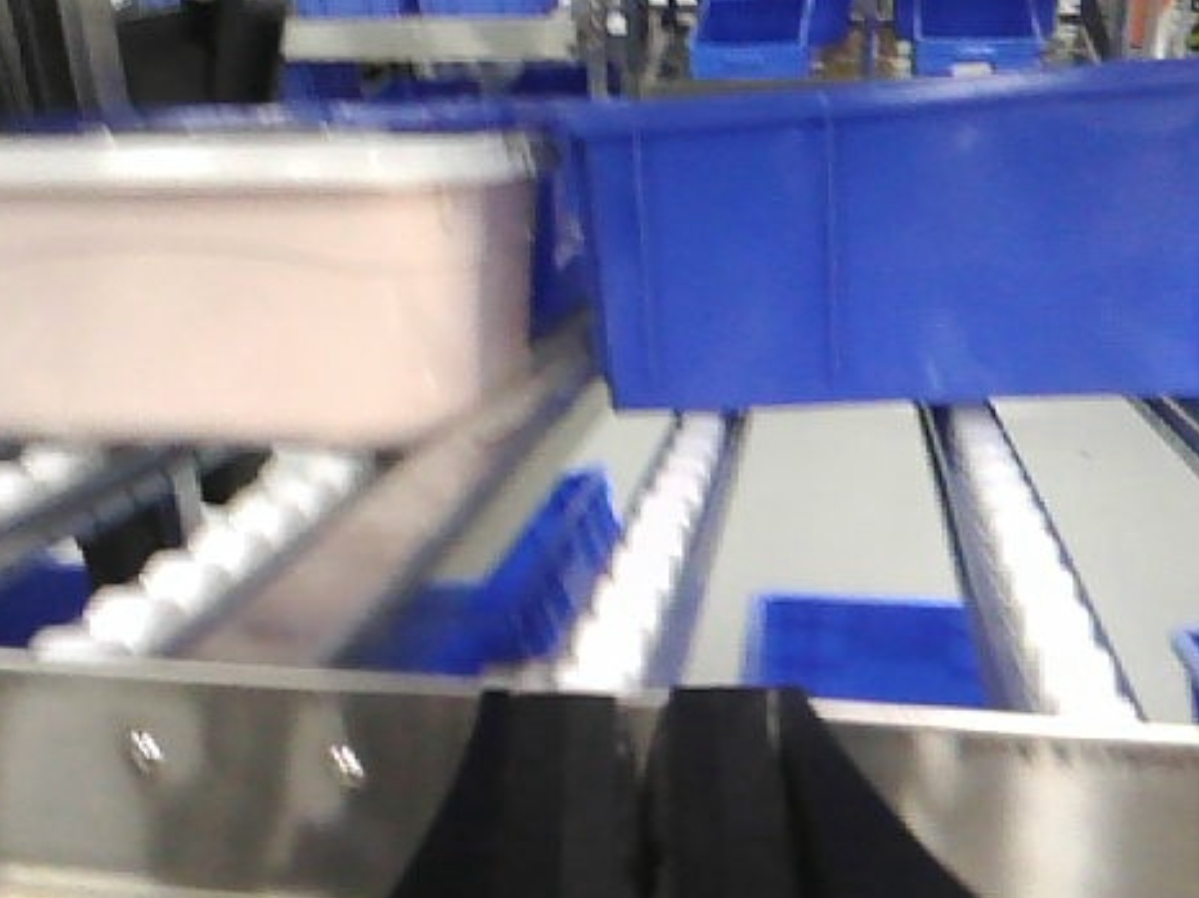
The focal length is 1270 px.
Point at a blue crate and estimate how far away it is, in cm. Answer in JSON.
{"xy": [1015, 227], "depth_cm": 64.1}
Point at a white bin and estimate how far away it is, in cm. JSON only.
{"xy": [219, 279], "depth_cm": 60.1}
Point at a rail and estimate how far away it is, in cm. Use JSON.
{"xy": [117, 809], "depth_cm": 36.4}
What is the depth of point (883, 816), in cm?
9.6
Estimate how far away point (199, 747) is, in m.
0.353
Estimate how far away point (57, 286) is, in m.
0.616
